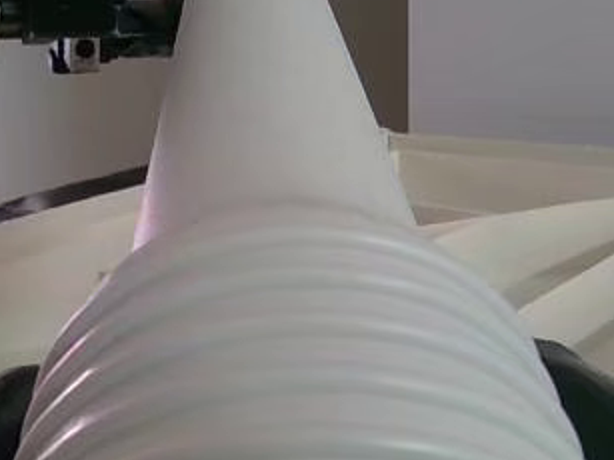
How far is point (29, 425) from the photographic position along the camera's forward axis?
6.3 cm

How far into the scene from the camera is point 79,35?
0.744 feet

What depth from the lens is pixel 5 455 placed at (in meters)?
0.06

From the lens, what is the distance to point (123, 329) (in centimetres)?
6.2

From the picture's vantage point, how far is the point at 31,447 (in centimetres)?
6.0

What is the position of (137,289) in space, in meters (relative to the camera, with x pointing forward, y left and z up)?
(0.065, 0.014, -0.005)

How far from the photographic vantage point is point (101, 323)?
65 millimetres

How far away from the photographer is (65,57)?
0.24 metres

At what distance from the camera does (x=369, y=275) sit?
6.3cm

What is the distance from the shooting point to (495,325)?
6.9cm
